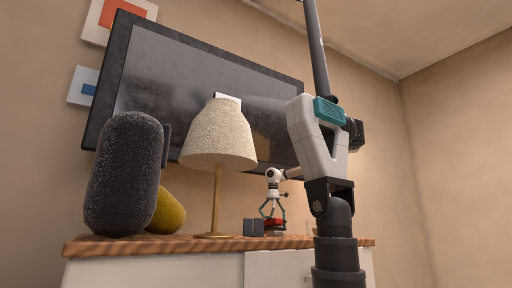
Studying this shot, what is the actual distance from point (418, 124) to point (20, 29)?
3.607 m

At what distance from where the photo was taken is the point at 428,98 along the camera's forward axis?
290.3 cm

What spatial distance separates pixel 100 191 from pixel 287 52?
1.971 metres

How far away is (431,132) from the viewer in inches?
110.53

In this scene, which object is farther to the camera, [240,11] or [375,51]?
[375,51]

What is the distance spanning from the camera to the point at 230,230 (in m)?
1.525

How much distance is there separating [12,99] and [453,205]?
3.554 meters

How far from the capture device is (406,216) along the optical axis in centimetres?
257.0

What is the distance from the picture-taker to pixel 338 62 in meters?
2.665

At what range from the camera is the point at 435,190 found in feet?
8.752

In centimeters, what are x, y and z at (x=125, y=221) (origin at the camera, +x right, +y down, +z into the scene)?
(-40.0, 23.8, 74.7)

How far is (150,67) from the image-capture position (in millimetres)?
1335

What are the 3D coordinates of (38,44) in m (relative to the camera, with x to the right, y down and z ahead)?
(-1.117, -0.511, 1.251)

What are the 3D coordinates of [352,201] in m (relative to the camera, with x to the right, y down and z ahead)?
(0.291, 0.174, 0.735)

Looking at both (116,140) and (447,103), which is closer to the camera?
(116,140)

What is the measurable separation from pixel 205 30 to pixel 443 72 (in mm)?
2729

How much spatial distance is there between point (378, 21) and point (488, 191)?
191.7cm

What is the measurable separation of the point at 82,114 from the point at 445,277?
11.162 ft

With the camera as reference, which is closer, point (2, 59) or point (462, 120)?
point (2, 59)

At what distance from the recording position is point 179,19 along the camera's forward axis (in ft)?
5.702

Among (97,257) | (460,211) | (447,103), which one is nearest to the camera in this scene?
(97,257)

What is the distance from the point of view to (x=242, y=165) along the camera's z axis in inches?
42.11

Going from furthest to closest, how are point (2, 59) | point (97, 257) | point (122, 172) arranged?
1. point (2, 59)
2. point (122, 172)
3. point (97, 257)
